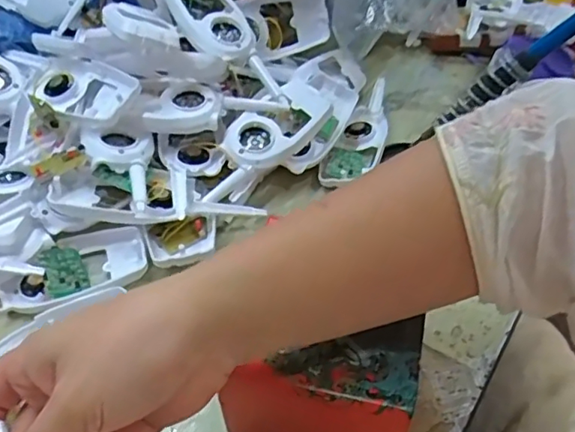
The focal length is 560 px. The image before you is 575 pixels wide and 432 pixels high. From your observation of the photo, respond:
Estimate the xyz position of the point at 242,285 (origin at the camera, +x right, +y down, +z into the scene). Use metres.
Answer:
(-0.019, 0.030, 0.236)

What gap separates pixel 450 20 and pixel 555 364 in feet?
1.319

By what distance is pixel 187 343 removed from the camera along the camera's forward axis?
22.3 centimetres

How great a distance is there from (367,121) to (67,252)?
1.032ft

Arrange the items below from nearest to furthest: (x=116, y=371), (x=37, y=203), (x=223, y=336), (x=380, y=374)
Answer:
(x=116, y=371) → (x=223, y=336) → (x=380, y=374) → (x=37, y=203)

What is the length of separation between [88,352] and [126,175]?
0.271 meters

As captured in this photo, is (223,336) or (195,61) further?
(195,61)

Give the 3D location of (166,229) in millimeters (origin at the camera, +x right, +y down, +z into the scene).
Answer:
(-100, 12, 468)

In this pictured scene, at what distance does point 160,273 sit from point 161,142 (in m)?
0.127

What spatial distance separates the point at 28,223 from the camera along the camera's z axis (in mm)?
438

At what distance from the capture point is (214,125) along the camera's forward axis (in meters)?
0.490

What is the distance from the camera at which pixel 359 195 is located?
25.9 cm

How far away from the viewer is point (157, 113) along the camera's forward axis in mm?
485

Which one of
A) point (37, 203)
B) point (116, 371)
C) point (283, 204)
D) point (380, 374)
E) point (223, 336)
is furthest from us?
point (283, 204)

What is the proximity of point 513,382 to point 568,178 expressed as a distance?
1.072 feet

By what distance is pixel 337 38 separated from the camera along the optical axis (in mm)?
577

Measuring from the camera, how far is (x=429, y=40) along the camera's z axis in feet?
2.218

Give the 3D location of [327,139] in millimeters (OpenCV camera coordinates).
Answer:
(38, -71, 541)

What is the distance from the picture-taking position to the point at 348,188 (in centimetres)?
26.3

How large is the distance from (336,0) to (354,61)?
67 mm

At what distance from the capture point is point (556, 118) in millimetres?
262

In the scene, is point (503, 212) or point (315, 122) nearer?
point (503, 212)

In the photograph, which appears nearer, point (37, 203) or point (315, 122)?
point (37, 203)
